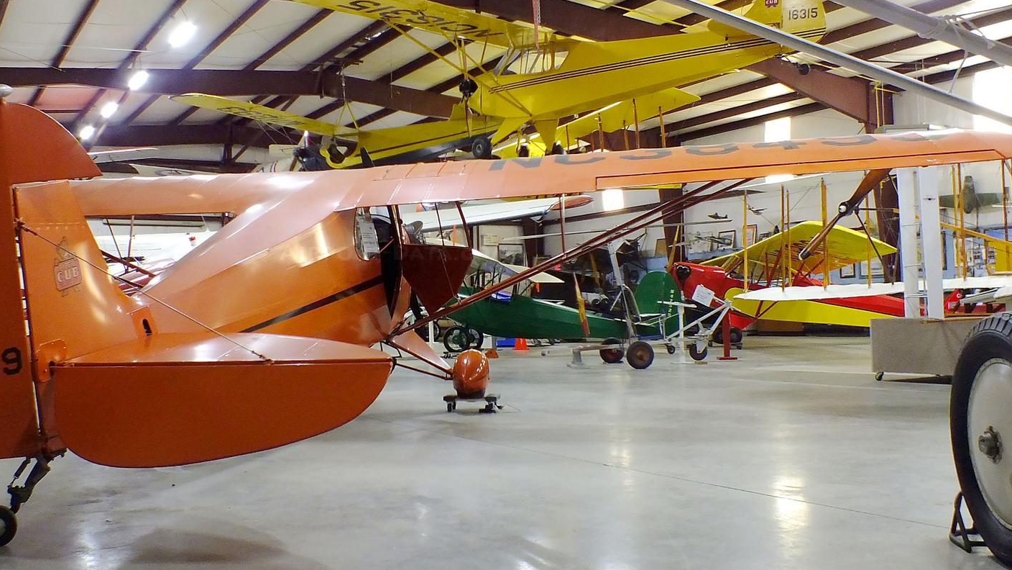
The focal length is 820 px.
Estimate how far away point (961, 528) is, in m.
3.432
